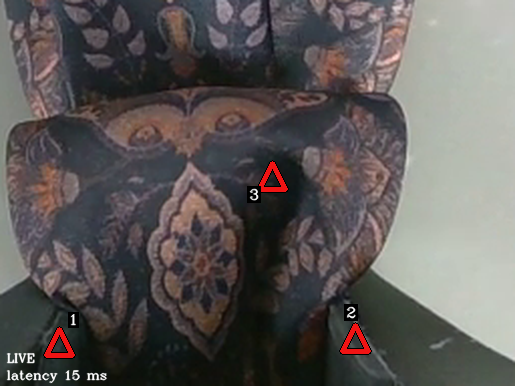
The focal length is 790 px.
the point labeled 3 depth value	0.10 m
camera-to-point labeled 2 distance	0.09 m
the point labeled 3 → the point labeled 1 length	0.03 m
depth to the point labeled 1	0.09 m
